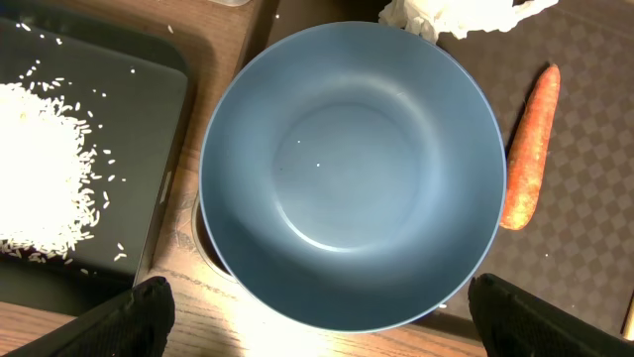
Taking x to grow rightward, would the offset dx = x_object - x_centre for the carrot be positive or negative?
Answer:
positive
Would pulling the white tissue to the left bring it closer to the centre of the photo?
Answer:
yes
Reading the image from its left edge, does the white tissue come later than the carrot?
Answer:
no
